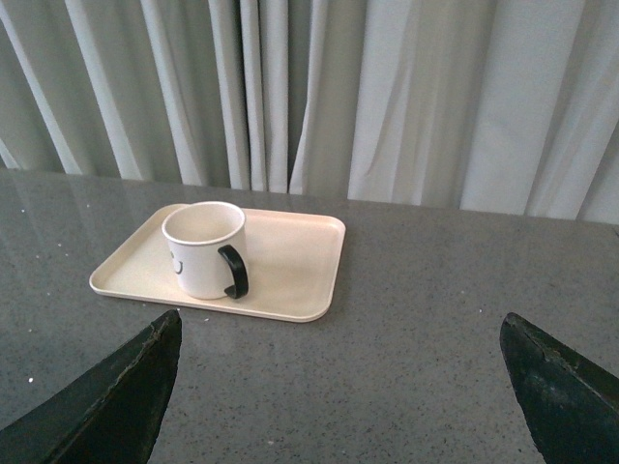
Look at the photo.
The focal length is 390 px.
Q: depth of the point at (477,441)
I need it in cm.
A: 31
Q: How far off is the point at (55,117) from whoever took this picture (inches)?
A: 27
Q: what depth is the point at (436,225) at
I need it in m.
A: 0.60
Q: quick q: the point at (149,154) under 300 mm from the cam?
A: no
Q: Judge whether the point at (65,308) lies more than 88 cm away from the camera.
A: no
